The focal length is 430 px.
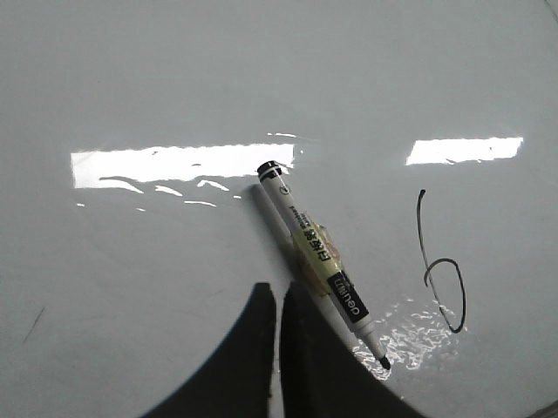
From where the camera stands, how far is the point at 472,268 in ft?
1.024

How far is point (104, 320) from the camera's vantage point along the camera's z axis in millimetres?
217

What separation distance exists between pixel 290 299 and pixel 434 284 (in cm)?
22.1

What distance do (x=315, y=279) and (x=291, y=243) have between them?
29 mm

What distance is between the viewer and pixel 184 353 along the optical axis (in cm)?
22.3

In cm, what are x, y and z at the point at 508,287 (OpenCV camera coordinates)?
(16.8, 7.1, 31.8)

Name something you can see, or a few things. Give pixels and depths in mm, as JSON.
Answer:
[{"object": "pen", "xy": [318, 253], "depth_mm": 250}]

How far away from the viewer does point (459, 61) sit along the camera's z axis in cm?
42.3

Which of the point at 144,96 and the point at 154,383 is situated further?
the point at 144,96

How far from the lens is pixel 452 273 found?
0.304 metres

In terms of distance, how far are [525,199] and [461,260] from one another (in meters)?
0.104

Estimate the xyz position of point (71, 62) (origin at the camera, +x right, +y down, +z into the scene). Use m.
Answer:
(-0.127, -0.079, 0.265)

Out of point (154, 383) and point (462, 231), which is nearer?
point (154, 383)

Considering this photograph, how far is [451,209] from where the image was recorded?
0.328 metres

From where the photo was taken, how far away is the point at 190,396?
6.5cm

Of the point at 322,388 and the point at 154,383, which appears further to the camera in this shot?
the point at 154,383

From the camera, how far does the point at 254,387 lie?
6.8 cm

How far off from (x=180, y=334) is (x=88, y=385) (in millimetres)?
47
